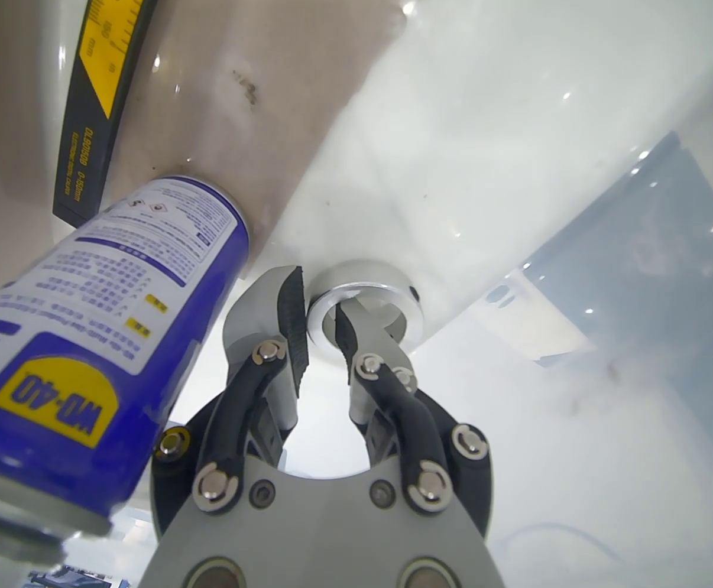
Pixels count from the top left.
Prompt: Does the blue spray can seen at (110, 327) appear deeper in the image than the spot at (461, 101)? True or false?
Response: False

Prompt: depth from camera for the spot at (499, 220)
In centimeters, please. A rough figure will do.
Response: 11 cm

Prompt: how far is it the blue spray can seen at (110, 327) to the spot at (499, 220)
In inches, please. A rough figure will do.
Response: 5 in

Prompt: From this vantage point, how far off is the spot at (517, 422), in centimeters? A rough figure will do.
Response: 22 cm

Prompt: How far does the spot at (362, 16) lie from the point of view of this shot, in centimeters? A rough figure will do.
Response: 7 cm

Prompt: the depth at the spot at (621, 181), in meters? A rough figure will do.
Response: 0.10 m

